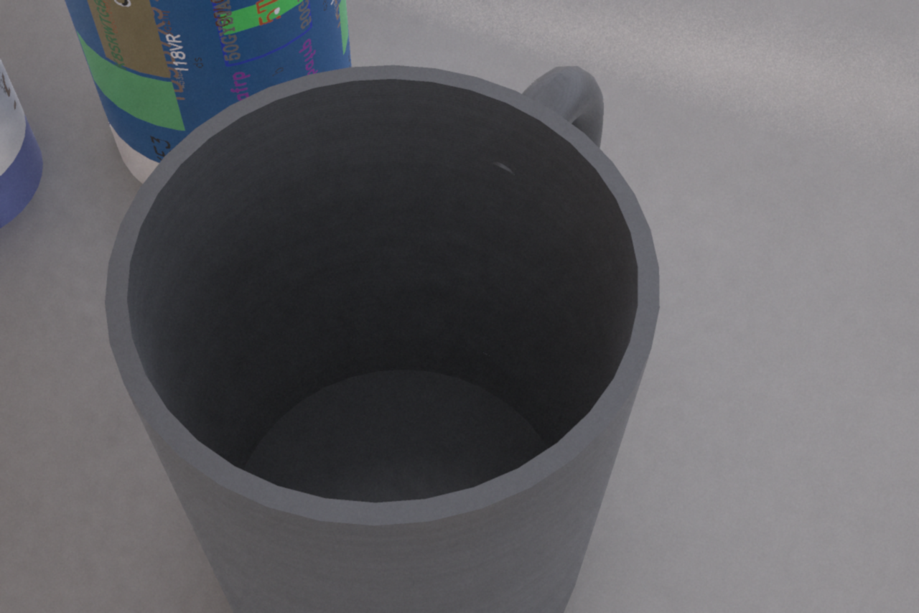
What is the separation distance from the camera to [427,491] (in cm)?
24.2

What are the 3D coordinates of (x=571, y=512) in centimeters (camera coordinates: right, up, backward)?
(1.6, -3.0, -16.5)

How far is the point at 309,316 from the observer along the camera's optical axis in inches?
9.00

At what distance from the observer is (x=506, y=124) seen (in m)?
0.180

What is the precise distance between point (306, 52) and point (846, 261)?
0.141m

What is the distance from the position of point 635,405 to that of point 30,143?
0.162 m

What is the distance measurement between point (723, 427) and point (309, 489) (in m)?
0.094

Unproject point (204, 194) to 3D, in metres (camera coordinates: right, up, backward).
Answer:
(-0.040, 0.018, -0.178)

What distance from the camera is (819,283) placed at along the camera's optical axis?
0.911 ft

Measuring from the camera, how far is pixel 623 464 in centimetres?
25.0

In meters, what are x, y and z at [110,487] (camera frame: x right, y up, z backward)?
(-0.076, -0.039, -0.245)

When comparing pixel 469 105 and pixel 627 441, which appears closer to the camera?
pixel 469 105

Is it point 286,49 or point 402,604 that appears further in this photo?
point 286,49

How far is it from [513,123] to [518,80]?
0.450ft

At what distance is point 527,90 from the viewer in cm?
19.7

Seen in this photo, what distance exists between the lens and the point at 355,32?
0.321 m

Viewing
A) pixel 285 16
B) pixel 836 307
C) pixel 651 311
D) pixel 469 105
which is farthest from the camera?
pixel 836 307

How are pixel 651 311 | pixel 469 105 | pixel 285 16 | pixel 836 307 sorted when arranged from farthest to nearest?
pixel 836 307
pixel 285 16
pixel 469 105
pixel 651 311

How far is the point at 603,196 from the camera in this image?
0.171 m

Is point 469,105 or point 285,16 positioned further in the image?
point 285,16

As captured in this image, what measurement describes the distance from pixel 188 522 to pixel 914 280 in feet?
0.596

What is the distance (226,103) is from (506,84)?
0.088 m

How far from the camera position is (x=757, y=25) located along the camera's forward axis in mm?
326
